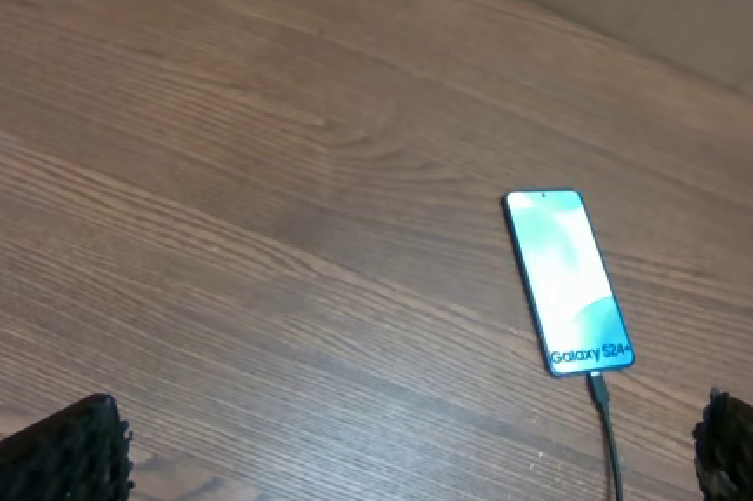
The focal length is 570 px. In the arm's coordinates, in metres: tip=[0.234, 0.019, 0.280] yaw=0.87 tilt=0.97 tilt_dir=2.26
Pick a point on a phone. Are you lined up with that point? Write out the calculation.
Phone: pixel (576, 308)
Going straight down, the gripper lands at: (269, 499)
Gap right in the image: about 0.222 m
Gap up in the image: about 0.142 m
Image right, in the arm's axes = (cos(yaw), sin(yaw)) = (cos(0.87), sin(0.87)) = (0.645, 0.764)
Image up, in the arm's axes = (-sin(yaw), cos(yaw)) = (-0.764, 0.645)
Move = gap right * image right + gap up * image up = 0.222 * (0.645, 0.764) + 0.142 * (-0.764, 0.645) = (0.035, 0.261) m
Target = tip + move = (0.234, 0.019) + (0.035, 0.261) = (0.269, 0.280) m
Length of the move = sqrt(0.035^2 + 0.261^2) = 0.263 m
Lined up (within 0.02 m)? 0.263 >= 0.02, so no
